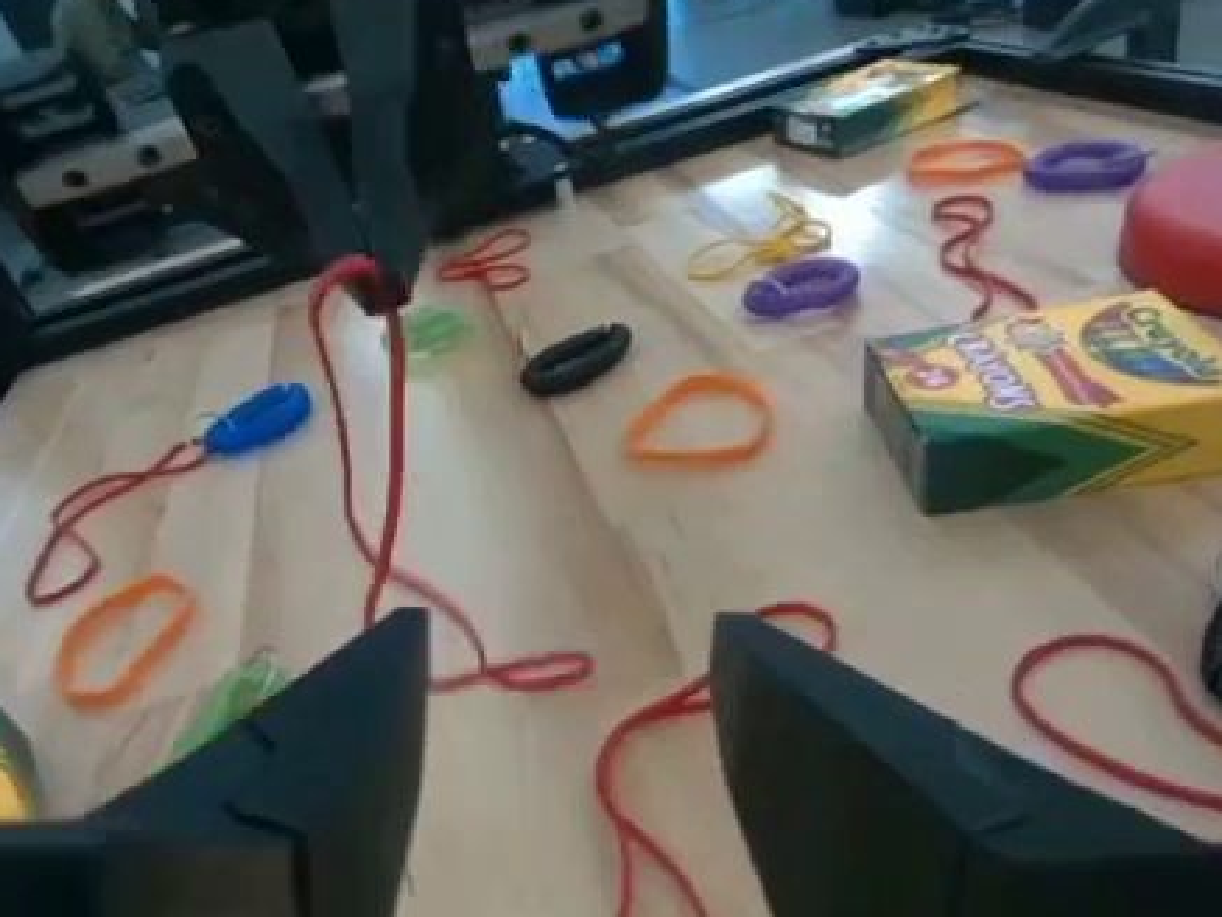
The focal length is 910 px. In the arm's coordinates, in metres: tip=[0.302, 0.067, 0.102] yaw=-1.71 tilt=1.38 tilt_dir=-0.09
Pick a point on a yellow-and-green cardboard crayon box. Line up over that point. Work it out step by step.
Yellow-and-green cardboard crayon box: pixel (1083, 398)
Where the gripper would land: below the picture
Gap right in the picture ≈ 0.145 m
Gap up in the picture ≈ 0.162 m
Picture right, in the arm's axes = (cos(yaw), sin(yaw)) = (cos(-1.71), sin(-1.71)) = (-0.139, -0.990)
Picture up, in the arm's axes = (-sin(yaw), cos(yaw)) = (0.990, -0.139)
Move = gap right × picture right + gap up × picture up = 0.145 × (-0.139, -0.990) + 0.162 × (0.990, -0.139) = (0.140, -0.166) m
New position = tip + move = (0.302, 0.067) + (0.140, -0.166) = (0.442, -0.099) m
Length of the move = √(0.140² + (-0.166)²) = 0.217 m
Lined up to begin with (within 0.02 m)? 0.217 ≥ 0.02, so no
